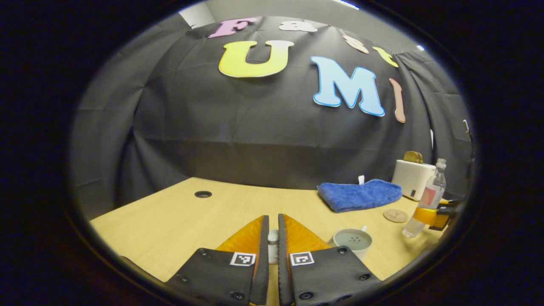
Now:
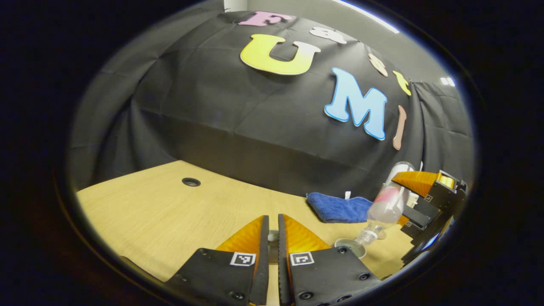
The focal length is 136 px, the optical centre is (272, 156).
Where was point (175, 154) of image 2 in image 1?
[187, 173]
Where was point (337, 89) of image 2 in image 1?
[321, 76]
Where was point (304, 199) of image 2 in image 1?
[315, 191]
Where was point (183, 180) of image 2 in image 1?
[196, 194]
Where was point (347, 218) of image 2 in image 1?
[362, 204]
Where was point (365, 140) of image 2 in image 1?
[365, 120]
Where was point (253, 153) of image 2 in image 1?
[255, 156]
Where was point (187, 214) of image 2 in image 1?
[199, 221]
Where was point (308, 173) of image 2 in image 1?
[315, 166]
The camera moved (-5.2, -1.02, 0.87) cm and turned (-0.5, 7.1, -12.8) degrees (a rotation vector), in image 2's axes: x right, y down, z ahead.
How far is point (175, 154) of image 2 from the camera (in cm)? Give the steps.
Match in image 1: (187, 173)
Lens distortion: too large to triangulate
Depth by eye ~ 46.9 cm
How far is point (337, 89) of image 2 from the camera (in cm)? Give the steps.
Match in image 1: (321, 76)
Lens distortion: too large to triangulate
Depth by eye ~ 49.6 cm
